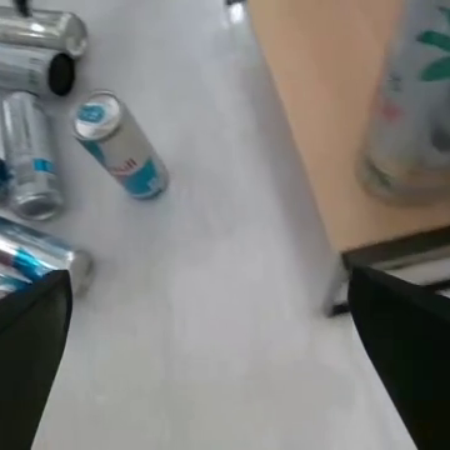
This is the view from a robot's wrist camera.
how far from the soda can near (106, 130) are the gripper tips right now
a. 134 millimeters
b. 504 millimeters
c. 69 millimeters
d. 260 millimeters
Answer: d. 260 millimeters
